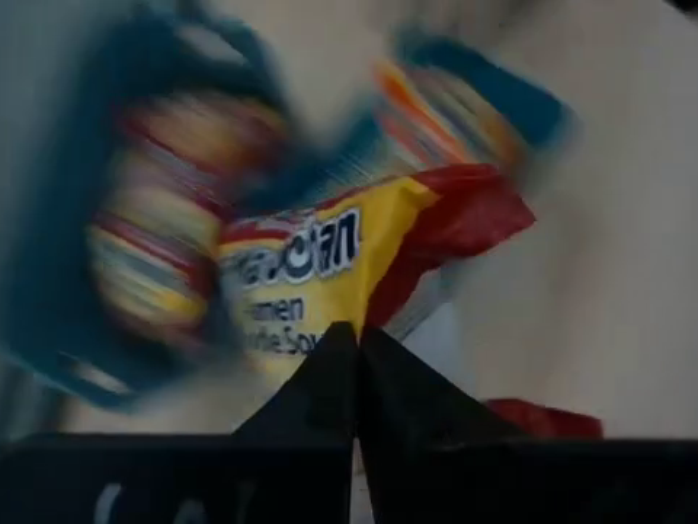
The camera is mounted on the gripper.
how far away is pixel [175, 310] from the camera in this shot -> 33.1 centimetres
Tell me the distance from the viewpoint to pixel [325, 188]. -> 35.2 centimetres
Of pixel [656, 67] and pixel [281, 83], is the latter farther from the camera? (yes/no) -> Yes
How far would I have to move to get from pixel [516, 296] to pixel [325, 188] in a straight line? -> 15.7 centimetres
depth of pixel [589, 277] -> 32.9 centimetres
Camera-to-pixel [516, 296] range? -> 33.8 centimetres
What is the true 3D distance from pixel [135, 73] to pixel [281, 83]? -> 12.0 centimetres
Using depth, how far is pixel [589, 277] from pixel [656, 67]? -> 15.0 centimetres
